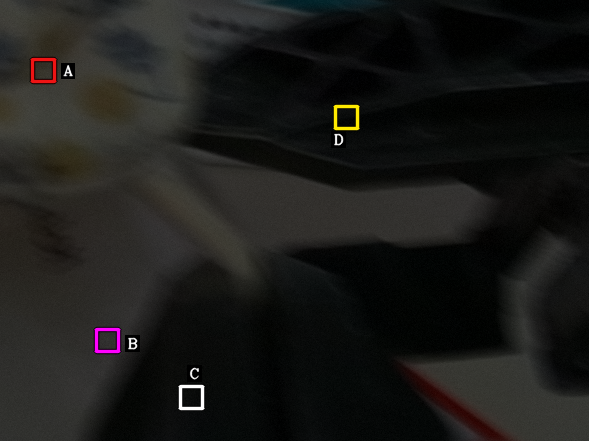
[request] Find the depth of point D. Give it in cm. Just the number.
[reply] 9.9
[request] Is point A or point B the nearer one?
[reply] point A
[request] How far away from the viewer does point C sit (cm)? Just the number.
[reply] 6.4
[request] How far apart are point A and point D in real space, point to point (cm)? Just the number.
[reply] 4.2
